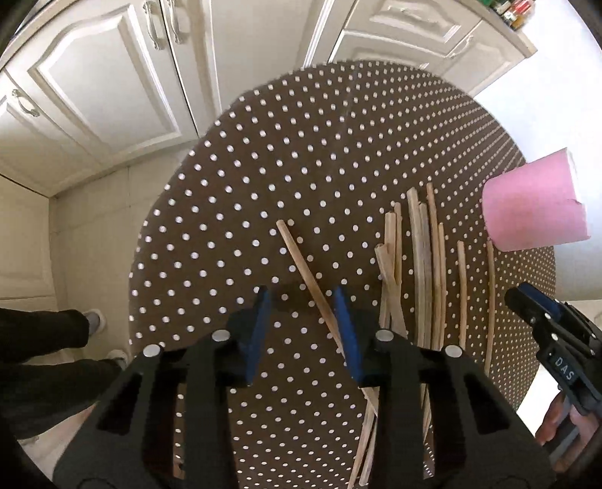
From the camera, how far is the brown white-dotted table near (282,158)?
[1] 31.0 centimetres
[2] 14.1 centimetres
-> 2
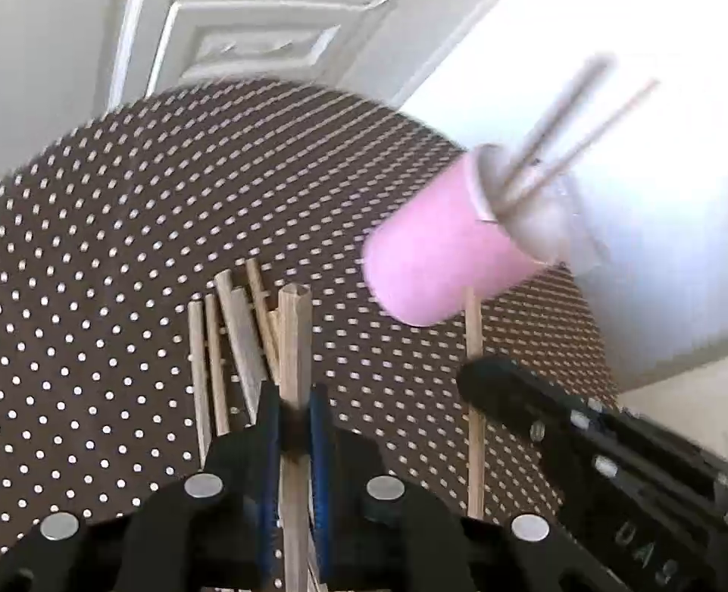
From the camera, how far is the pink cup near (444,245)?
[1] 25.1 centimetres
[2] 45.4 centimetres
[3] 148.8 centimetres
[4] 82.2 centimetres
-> 1
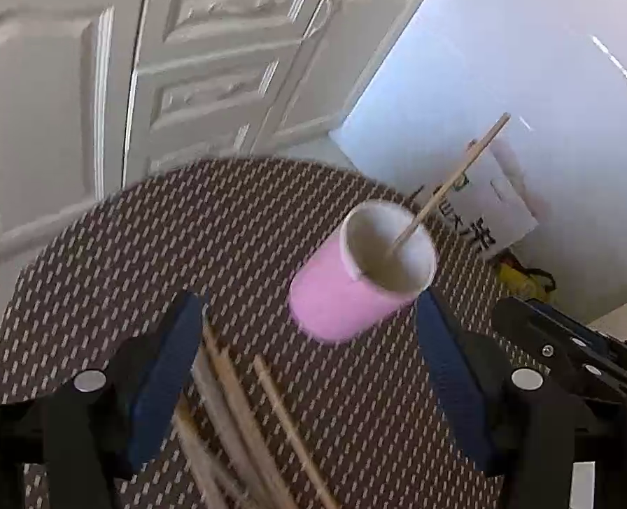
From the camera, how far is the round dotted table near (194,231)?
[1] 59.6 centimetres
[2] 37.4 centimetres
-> 2
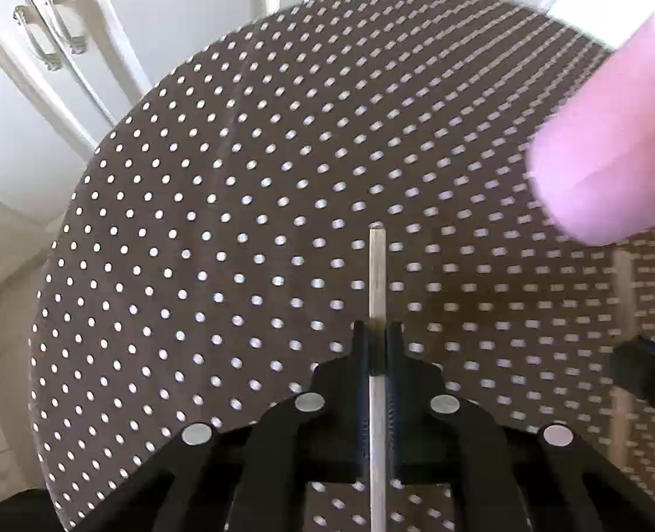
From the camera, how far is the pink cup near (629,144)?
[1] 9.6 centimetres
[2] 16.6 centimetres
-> 1
